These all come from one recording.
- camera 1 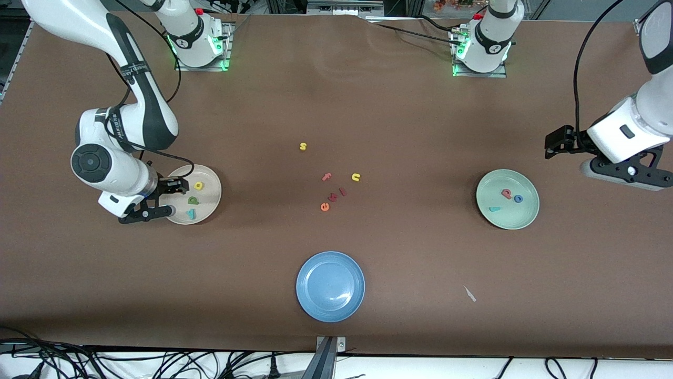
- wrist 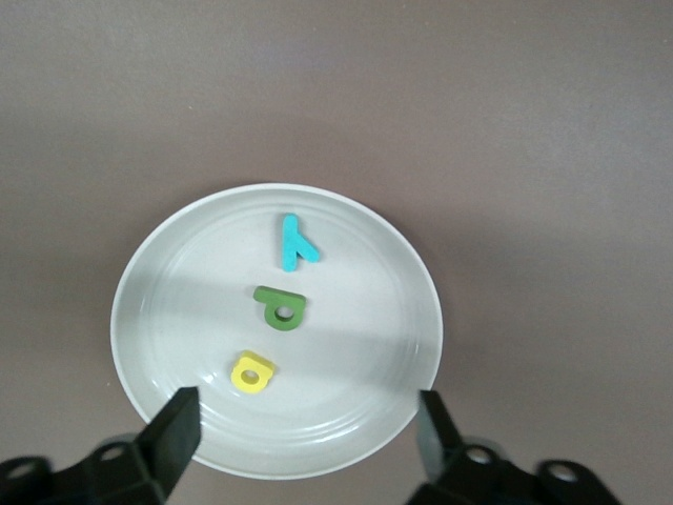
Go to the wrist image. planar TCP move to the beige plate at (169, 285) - 91 millimetres to the left, then 31 millimetres up
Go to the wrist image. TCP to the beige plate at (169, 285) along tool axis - 88 millimetres
